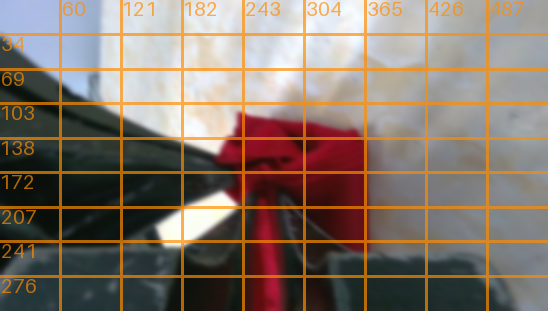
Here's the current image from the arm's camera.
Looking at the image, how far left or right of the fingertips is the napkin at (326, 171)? Right 2.6 cm
